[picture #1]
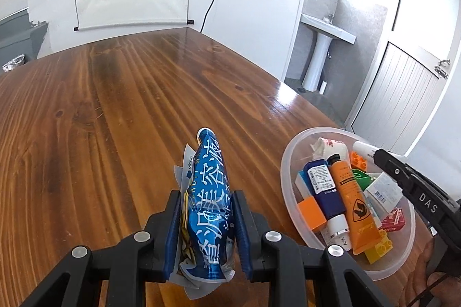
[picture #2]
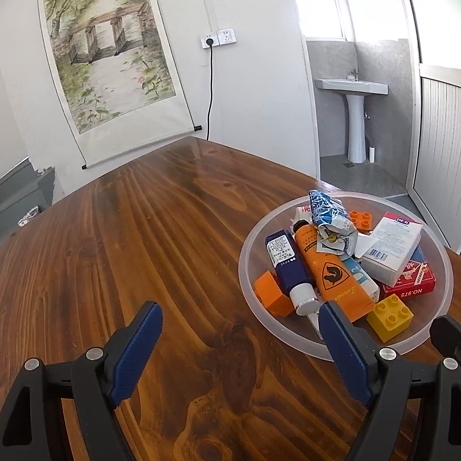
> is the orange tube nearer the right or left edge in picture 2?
Right
